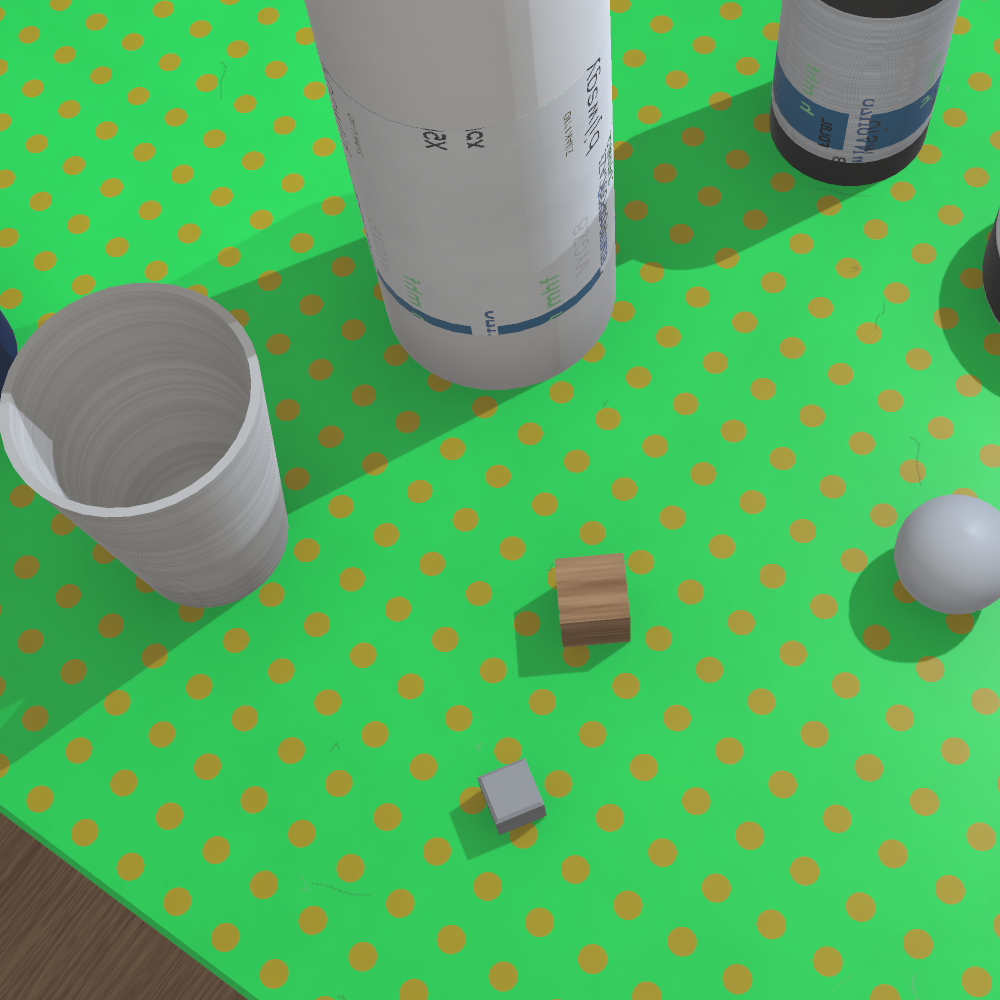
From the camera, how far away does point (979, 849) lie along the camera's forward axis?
53.1cm

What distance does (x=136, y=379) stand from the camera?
1.817 ft

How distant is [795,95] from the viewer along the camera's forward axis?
2.000 ft

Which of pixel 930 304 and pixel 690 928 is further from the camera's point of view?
pixel 930 304

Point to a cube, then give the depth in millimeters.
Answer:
(593, 600), 551 millimeters

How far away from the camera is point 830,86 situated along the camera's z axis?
59.0 cm

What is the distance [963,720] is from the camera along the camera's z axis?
549 mm

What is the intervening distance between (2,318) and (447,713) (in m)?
0.226

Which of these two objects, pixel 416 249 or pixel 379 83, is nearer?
pixel 379 83

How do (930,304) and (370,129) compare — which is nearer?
(370,129)

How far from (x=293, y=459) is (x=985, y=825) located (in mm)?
271

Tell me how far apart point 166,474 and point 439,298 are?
12.2 cm

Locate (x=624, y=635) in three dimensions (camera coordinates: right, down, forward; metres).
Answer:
(0.042, 0.046, 0.563)

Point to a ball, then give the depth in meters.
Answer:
[951, 554], 0.533 meters

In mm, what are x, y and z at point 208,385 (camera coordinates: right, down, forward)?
(-98, -38, 558)

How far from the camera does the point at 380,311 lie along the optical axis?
2.072 feet

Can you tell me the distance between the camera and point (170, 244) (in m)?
0.652

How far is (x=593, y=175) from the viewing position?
0.528 meters

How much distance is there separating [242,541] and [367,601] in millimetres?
59
